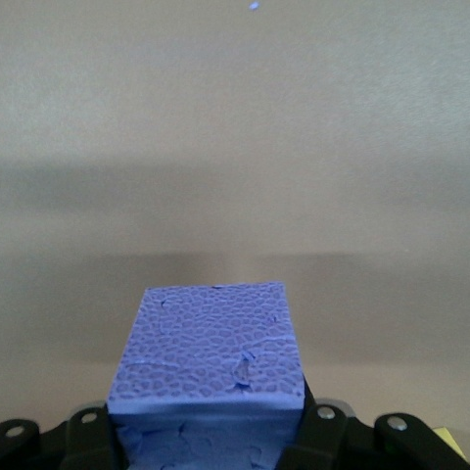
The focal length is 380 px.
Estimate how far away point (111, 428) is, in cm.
10.9
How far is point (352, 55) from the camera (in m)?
0.217
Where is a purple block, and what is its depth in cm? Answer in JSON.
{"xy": [207, 394], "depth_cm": 10.8}
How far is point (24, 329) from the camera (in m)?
0.272
